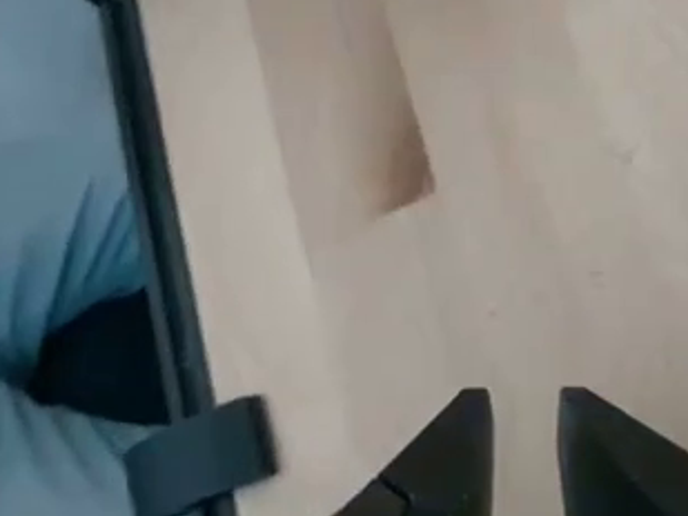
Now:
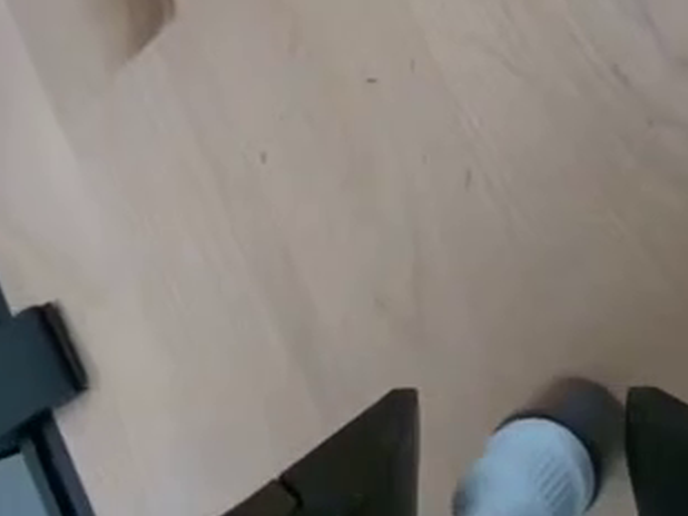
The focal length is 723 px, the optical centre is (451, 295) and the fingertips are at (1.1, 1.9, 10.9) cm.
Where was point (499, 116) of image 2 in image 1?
out of view
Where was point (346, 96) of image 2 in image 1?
[573, 282]
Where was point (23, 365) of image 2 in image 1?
[217, 446]
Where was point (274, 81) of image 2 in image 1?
[512, 258]
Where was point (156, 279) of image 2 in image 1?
[367, 394]
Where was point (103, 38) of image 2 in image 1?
[360, 196]
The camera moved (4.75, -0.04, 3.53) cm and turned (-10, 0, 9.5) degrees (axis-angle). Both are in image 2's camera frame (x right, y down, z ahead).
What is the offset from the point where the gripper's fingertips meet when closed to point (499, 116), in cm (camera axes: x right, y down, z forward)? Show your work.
In image 1: out of view, so can't triangulate
Depth by eye ≈ 12.8 cm
Right of the camera = (x - centre x) · depth / focal length = (499 - 451) · 12.8 / 723 = 0.8 cm
Down from the camera = (y - centre y) · depth / focal length = (116 - 295) · 12.8 / 723 = -3.2 cm
From the fingertips = (right, down, depth) - fingertips = (0.8, -3.2, 12.8) - (1.1, 1.9, 10.9) = (-0.3, -5.1, 1.9) cm
Would the fingertips close on that exact spot? no
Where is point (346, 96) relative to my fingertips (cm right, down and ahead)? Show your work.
In image 1: (573, 282)
Lens distortion: small
Corrected for the turn = (573, 282) rotated by (10, 0, -9.5) degrees = (561, 134)
Parallax in x = 561 - 346 = 215 px
Pixels from centre = 561 - 451 = 110 px
Depth = (focal length · move right - pixels from centre · move ahead) / parallax = (723 · 4.75 - 110 · 3.53) / 215 = (3434.25 - 388.3) / 215 = 3045.95 / 215 = 14.2 cm
Right of the camera = (x - centre x) · depth / focal length = (346 - 451) · 14.2 / 723 = -2.1 cm
Down from the camera = (y - centre y) · depth / focal length = (96 - 295) · 14.2 / 723 = -3.9 cm
From the fingertips = (right, down, depth) - fingertips = (-2.1, -3.9, 14.2) - (1.1, 1.9, 10.9) = (-3.2, -5.8, 3.3) cm
Would the fingertips close on that exact spot? no
